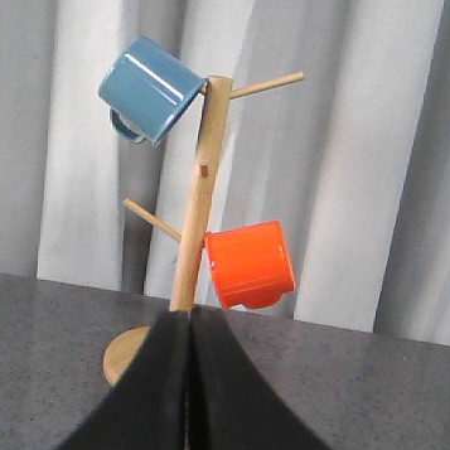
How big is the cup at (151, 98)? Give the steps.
Actual size ~ 6.9 cm
Endpoints: (111, 68), (178, 118)
Apparent size = sqrt((178 - 111)**2 + (118 - 68)**2) = 84 px
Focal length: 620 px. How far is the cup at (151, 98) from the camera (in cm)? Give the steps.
Distance from the camera = focal length * actual size / apparent size = 620 * 6.9 / 84 = 50.9 cm
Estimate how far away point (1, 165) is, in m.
0.72
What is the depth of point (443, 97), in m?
0.66
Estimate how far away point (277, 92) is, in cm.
66.9
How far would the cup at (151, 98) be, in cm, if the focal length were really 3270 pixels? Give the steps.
Distance from the camera = focal length * actual size / apparent size = 3270 * 6.9 / 84 = 268.6 cm
